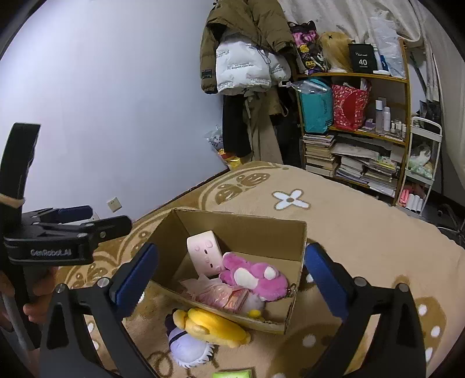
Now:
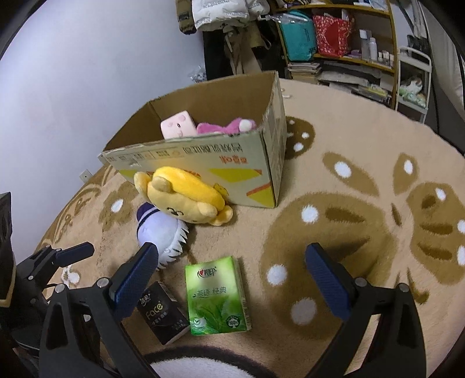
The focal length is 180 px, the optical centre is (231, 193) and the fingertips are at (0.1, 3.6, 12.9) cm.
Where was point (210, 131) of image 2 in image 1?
[236, 267]
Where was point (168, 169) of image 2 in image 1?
[205, 316]
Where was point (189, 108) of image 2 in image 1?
[215, 227]
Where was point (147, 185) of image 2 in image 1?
[185, 322]
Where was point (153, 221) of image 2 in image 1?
[187, 341]
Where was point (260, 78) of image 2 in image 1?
[290, 225]
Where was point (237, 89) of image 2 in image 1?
[265, 227]
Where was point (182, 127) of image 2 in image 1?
[209, 253]
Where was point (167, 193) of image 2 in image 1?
[203, 334]
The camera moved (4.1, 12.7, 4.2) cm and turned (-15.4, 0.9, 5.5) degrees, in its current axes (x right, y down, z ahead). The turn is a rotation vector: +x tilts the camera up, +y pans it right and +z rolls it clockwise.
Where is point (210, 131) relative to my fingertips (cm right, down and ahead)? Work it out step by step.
In image 1: (236, 267)
Lens distortion: too large to triangulate
Estimated depth ≈ 24.8 cm
Right of the camera ≈ -2.9 cm
Down from the camera ≈ -8.8 cm
From the fingertips = (right, down, depth) − fingertips = (-2.9, -8.8, 24.8) − (0.1, 3.6, 12.9) = (-3.0, -12.4, 11.9) cm
Would the fingertips close on that exact spot? no
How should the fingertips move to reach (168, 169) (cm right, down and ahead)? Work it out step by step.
In image 1: (205, 316)
Lens distortion: too large to triangulate
Estimated depth ≈ 17.5 cm
Right of the camera ≈ -6.4 cm
Down from the camera ≈ -2.4 cm
From the fingertips = (right, down, depth) − fingertips = (-6.4, -2.4, 17.5) − (0.1, 3.6, 12.9) = (-6.5, -6.0, 4.6) cm
Would the fingertips close on that exact spot? no
